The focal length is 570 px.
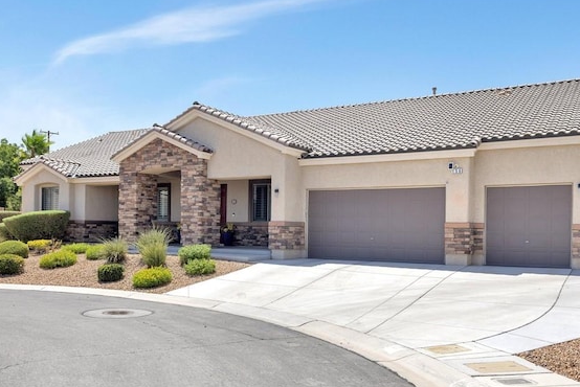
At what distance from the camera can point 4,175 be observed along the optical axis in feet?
142

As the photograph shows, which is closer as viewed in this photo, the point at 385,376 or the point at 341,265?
the point at 385,376

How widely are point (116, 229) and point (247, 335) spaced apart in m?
19.6

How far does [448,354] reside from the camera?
29.6 feet

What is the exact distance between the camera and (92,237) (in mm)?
27326

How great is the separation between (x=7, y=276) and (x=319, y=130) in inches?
516

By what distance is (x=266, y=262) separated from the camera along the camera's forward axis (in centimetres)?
1952

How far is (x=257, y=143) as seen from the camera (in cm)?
2129

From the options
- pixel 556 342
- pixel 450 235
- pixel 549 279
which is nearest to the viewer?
pixel 556 342

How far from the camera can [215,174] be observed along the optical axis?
22.2m

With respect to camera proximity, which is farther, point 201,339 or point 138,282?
point 138,282

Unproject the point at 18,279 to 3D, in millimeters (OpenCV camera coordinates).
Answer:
(-9192, 2922, 19261)

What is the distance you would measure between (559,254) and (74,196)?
2129cm

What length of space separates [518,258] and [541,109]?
5.78 meters

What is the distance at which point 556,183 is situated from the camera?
17098 mm

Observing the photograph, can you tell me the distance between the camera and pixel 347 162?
65.3 ft

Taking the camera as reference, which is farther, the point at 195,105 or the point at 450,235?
the point at 195,105

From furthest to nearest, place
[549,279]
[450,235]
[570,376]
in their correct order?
[450,235]
[549,279]
[570,376]

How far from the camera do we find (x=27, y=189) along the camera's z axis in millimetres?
29047

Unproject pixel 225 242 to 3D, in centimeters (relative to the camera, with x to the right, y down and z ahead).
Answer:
(-269, 203, 2390)

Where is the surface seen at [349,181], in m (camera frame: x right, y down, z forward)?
(2.07, -0.42, 20.10)

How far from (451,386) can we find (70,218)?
77.7 ft

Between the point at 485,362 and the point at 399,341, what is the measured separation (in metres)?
1.80
